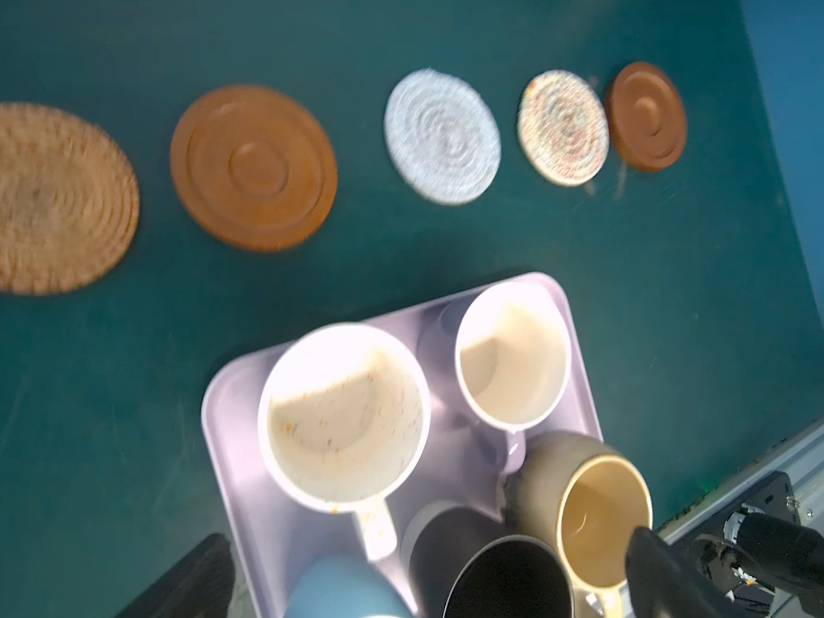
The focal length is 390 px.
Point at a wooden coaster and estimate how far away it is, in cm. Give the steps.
Location: (24, 194)
Edges: (8, 291), (41, 105)
Span in the image = √((41 - 8)² + (291 - 105)²) = 189 px
Physical span ≈ 10.8 cm
Depth = focal length × physical span / span in the image = 390 × 10.8 / 189 = 22.3 cm
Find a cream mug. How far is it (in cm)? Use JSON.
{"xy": [573, 464], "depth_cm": 27.1}
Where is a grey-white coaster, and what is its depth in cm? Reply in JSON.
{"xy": [440, 128], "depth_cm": 33.7}
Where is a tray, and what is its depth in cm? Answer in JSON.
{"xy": [283, 535], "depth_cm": 27.4}
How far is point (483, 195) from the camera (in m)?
0.353
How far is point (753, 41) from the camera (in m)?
0.513
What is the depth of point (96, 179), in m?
0.249
